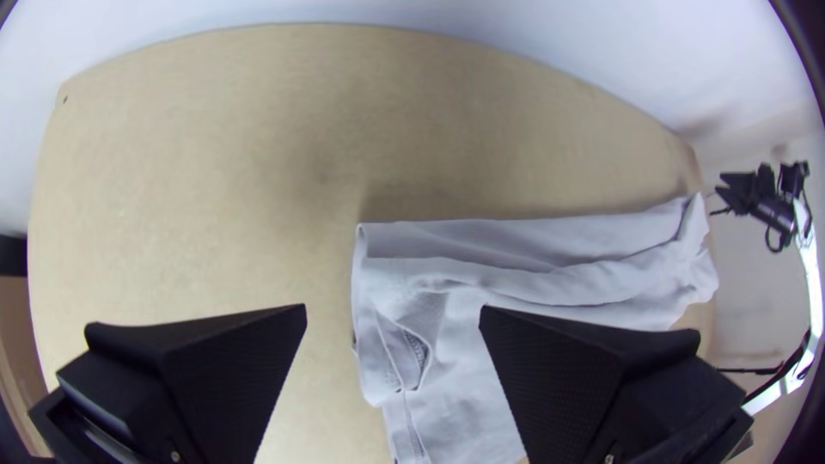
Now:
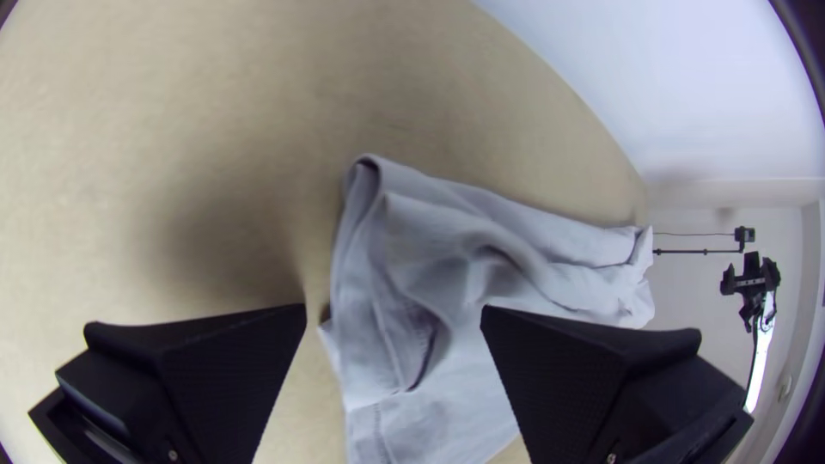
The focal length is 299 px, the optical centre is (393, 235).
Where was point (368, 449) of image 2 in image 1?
[402, 440]
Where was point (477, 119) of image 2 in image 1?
[466, 150]
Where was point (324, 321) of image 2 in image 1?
[353, 341]
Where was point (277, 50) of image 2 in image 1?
[281, 151]
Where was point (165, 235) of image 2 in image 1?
[235, 296]
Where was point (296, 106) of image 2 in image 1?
[305, 191]
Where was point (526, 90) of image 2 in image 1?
[518, 101]
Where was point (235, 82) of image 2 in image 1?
[258, 185]
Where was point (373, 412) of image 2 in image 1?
[404, 409]
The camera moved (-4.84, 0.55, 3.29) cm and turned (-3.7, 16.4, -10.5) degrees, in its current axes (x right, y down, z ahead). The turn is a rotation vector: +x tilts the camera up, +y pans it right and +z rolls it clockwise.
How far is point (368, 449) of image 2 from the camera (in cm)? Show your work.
Same point in image 1: (402, 440)
Lens distortion: too large to triangulate
Estimated depth ≈ 12.6 cm
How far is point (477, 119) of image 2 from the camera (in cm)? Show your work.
Same point in image 1: (466, 150)
Lens distortion: too large to triangulate
Estimated depth ≈ 17.4 cm
